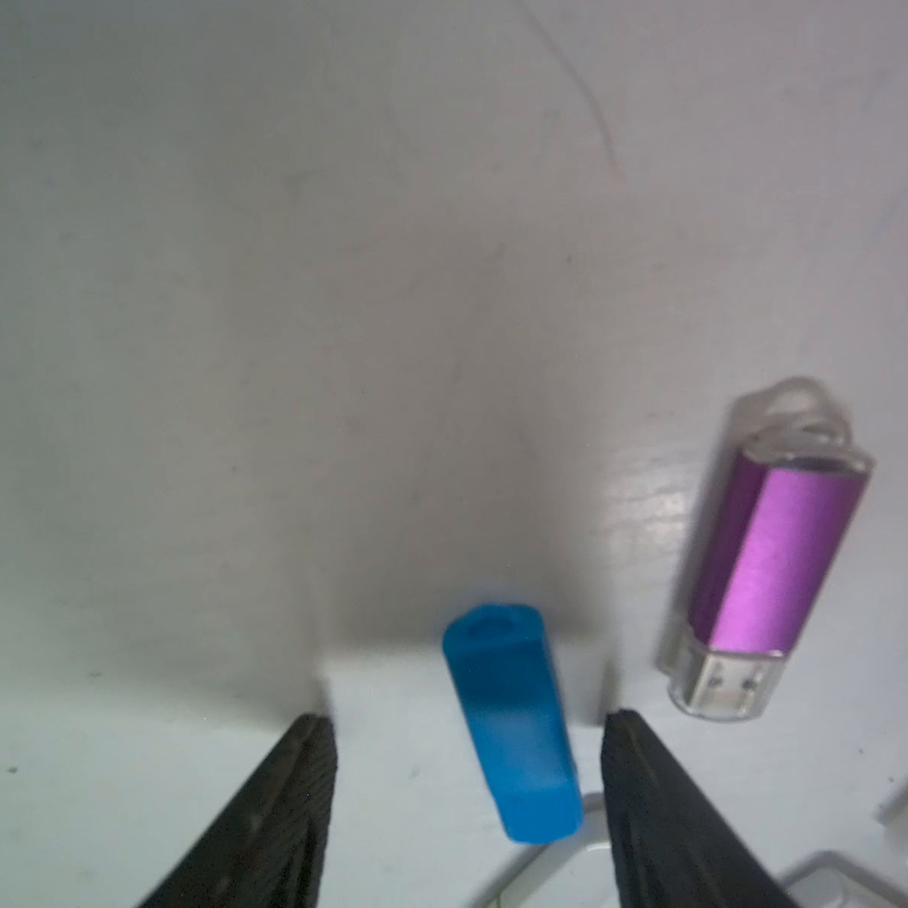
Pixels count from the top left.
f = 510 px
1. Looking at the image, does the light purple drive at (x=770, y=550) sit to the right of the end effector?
yes
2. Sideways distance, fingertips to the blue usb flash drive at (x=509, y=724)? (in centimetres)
Around 0.6 cm right.
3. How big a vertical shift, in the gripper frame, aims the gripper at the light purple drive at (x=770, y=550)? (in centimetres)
4.2 cm up in the tool frame.
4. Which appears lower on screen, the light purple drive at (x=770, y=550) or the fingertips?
The fingertips are lower in the shot.
